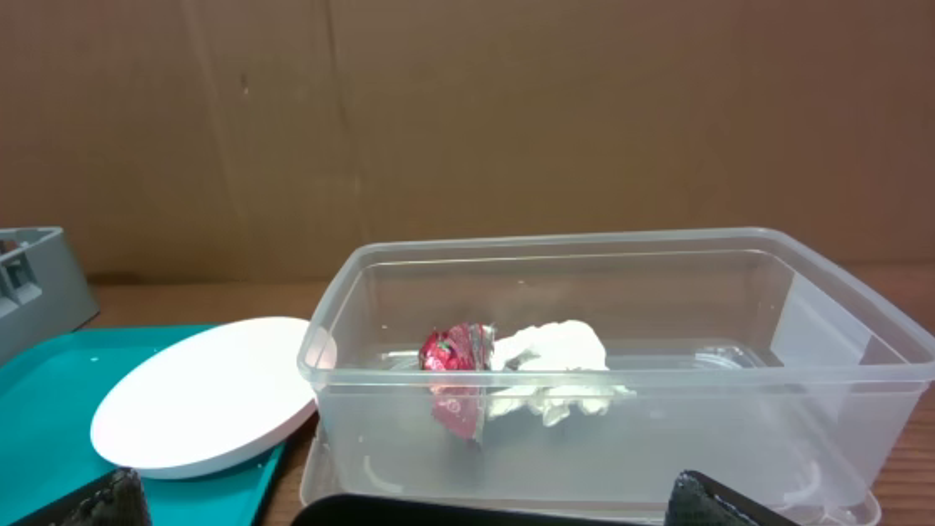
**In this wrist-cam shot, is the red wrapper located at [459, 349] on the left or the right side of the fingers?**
Looks like right.

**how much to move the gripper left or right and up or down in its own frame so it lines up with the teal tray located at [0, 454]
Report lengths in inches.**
It's 12.1 in left and 8.1 in down.

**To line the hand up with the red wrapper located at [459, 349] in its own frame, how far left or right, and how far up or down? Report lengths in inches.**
You'd move 1.6 in right and 5.1 in down.

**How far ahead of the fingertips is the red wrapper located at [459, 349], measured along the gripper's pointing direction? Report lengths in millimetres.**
Approximately 281 mm.

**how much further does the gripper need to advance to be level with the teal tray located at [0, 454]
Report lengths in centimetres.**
Looks like 24.8 cm.

